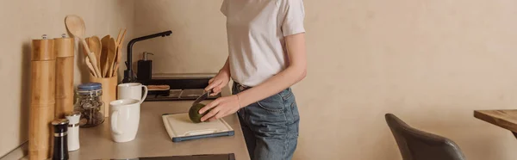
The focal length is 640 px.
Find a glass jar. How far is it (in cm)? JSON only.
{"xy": [90, 104], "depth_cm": 178.7}
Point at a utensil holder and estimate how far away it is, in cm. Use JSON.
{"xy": [106, 90], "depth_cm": 194.8}
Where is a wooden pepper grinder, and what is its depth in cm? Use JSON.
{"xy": [64, 75], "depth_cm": 159.8}
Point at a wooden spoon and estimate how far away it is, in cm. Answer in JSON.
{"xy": [79, 33], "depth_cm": 184.4}
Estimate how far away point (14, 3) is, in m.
1.483
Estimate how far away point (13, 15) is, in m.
1.481
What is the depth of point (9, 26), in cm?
146.6
